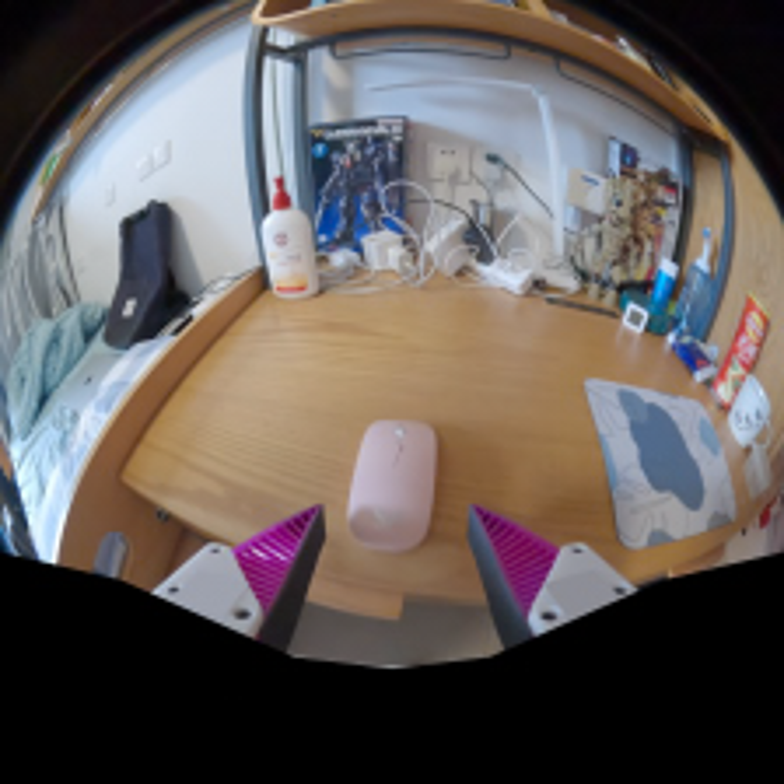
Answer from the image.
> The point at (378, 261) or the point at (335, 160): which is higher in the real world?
point at (335, 160)
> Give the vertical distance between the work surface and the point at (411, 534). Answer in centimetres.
1.5
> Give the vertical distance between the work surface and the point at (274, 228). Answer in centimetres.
12.8
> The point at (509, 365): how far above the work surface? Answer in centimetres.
0.0
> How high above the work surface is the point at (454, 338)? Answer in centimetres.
0.0
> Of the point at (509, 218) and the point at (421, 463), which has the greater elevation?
point at (509, 218)
